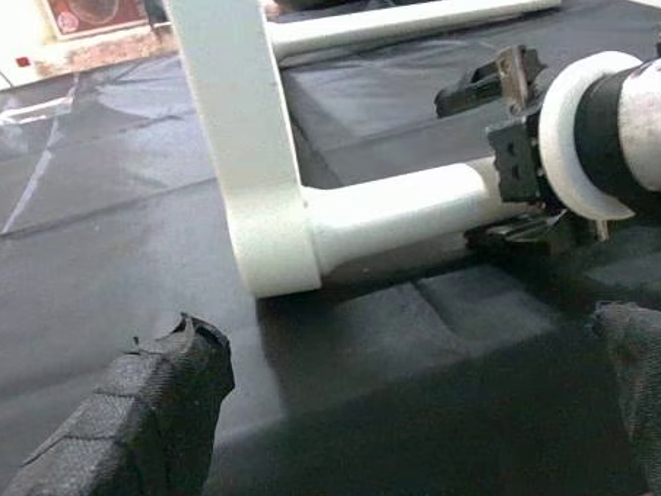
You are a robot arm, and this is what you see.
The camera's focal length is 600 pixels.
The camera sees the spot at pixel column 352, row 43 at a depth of 31.0 in.
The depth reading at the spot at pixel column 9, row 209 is 19.5 in.
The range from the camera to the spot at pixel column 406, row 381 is 9.3 in.
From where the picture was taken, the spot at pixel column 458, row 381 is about 9.2 in away.
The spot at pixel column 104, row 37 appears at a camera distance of 49.4 in.
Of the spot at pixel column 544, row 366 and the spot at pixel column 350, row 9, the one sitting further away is the spot at pixel column 350, row 9.
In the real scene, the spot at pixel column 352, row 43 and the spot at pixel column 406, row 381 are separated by 25.0 in, point to point.
